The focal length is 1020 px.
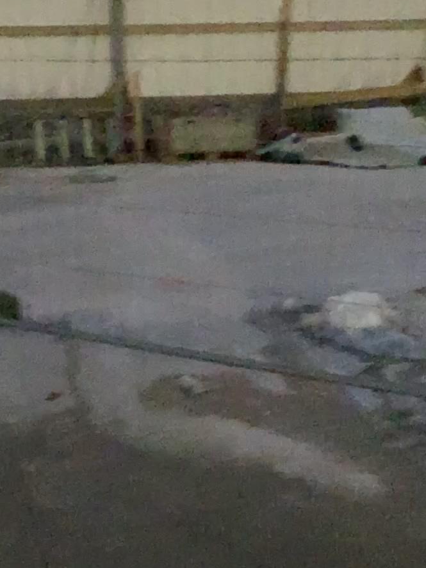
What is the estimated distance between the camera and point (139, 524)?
3094 mm

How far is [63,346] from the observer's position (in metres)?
4.76

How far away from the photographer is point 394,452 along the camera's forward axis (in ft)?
11.9

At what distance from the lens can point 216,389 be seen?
424cm

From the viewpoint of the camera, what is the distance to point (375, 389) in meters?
4.13

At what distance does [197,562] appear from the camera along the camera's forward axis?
2.87 metres
